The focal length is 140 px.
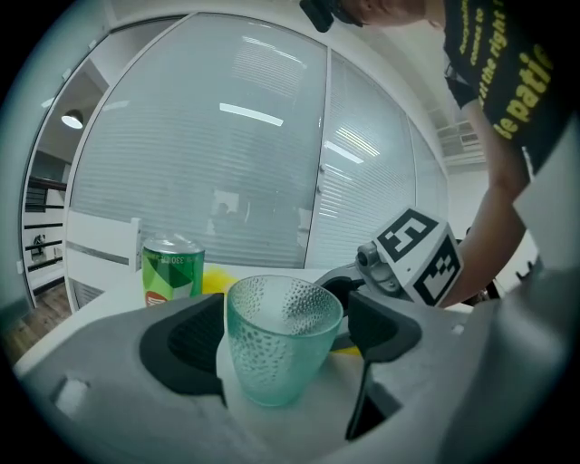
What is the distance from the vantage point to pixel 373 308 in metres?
0.061

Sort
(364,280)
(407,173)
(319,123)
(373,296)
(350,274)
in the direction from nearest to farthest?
1. (373,296)
2. (364,280)
3. (350,274)
4. (319,123)
5. (407,173)

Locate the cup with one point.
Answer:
(280, 362)

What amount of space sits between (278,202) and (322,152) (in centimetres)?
31.7

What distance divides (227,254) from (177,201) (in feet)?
0.834

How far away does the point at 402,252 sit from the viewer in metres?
0.101

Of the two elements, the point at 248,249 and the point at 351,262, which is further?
the point at 351,262

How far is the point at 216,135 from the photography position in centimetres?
40.6

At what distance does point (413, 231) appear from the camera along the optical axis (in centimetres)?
10.2

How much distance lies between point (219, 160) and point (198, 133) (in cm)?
14.0

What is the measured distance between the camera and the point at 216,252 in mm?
444

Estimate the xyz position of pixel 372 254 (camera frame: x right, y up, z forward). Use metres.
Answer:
(0.089, -0.028, 0.136)

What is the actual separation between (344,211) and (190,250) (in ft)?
2.186

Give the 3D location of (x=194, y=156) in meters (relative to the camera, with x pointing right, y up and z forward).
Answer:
(-0.342, 0.256, 0.385)

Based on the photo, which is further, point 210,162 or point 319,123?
point 319,123

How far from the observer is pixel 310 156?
560 mm

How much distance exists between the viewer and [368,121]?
72.3 centimetres

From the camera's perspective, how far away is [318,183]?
0.567m
